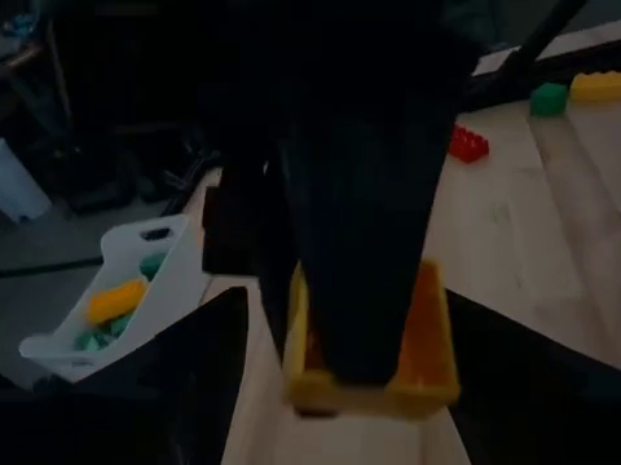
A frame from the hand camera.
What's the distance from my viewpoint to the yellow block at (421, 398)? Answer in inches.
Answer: Roughly 3.2 inches.
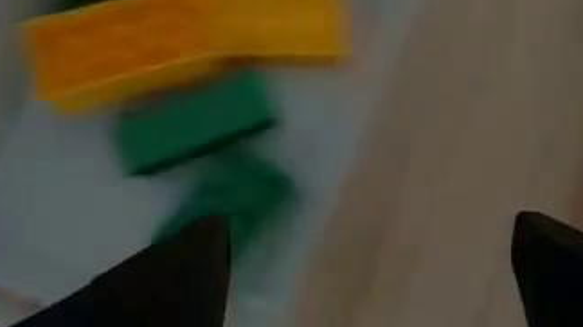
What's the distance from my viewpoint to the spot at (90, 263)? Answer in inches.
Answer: Roughly 9.7 inches.
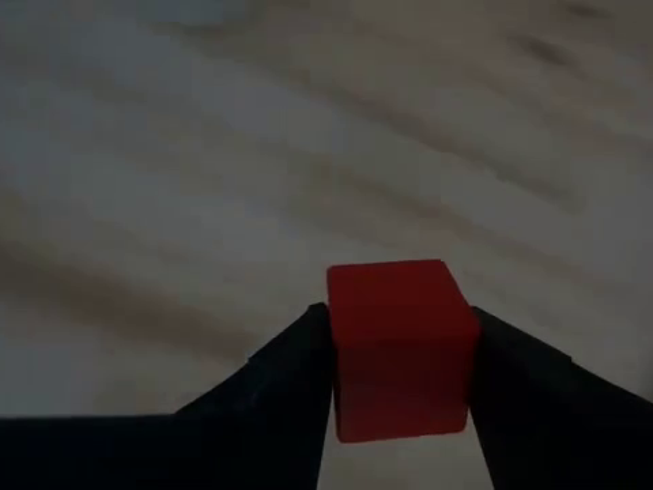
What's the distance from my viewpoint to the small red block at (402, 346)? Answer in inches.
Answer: Roughly 3.5 inches.
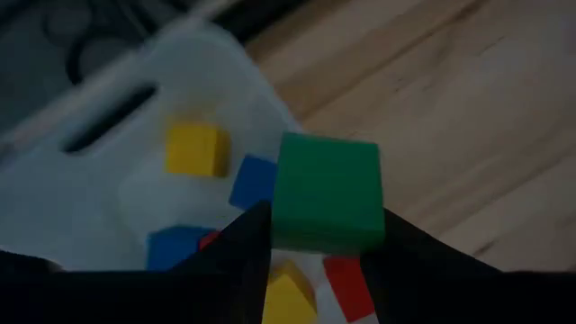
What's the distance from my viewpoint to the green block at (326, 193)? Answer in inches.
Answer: Roughly 3.1 inches.
